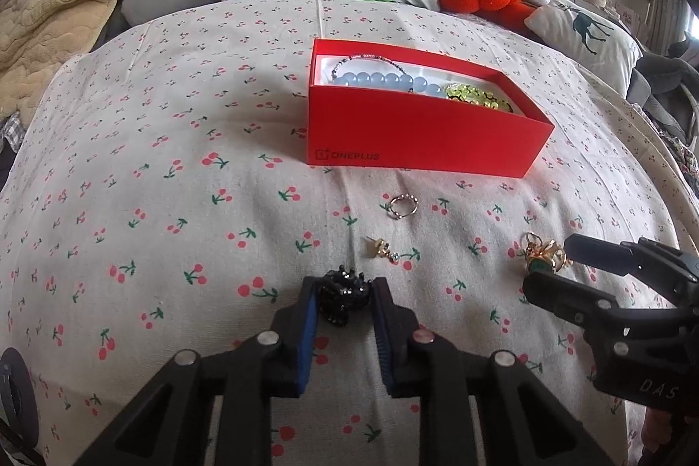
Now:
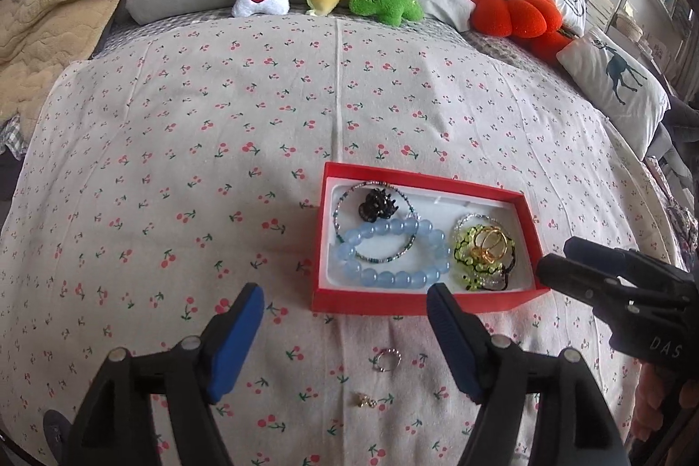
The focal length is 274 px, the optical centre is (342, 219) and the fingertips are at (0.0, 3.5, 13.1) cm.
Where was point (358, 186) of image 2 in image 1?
[348, 59]
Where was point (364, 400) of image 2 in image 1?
[381, 246]
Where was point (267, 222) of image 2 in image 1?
[261, 104]
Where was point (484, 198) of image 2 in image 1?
[468, 75]
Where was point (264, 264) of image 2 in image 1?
[258, 130]
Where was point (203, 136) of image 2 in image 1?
[202, 67]
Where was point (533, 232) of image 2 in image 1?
[524, 96]
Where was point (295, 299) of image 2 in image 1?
[289, 153]
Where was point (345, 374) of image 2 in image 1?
[352, 215]
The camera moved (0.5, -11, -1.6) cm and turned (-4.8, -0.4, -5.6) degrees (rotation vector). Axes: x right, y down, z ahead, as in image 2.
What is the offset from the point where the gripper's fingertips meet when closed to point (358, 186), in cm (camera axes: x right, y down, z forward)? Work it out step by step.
Same point in image 1: (348, 59)
Lens distortion: too large to triangulate
Depth by eye ≈ 18.1 cm
Right of the camera = (x − centre x) × depth ÷ focal length = (358 − 342) × 18.1 ÷ 274 = 1.1 cm
Down from the camera = (y − centre y) × depth ÷ focal length = (186 − 219) × 18.1 ÷ 274 = -2.2 cm
From the fingertips = (right, down, depth) − fingertips = (1.1, -2.2, 18.1) − (0.0, 3.5, 13.1) = (1.1, -5.7, 5.0) cm
Between the fingers? no
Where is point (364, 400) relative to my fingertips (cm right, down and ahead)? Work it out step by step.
Same point in image 1: (381, 246)
Lens distortion: too large to triangulate
Depth by eye ≈ 14.7 cm
Right of the camera ≈ 1.4 cm
Down from the camera ≈ 11.6 cm
From the fingertips = (right, down, depth) − fingertips = (1.4, 11.6, 14.7) − (0.0, 3.5, 13.1) = (1.4, 8.1, 1.6) cm
Between the fingers? no
